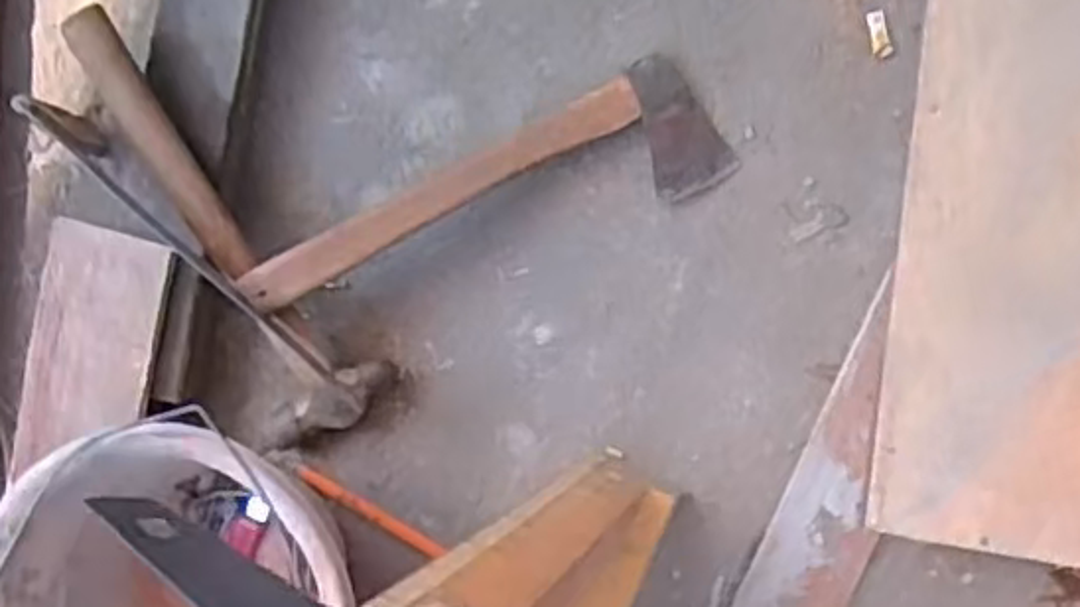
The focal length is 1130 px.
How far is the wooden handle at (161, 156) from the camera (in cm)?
77.6
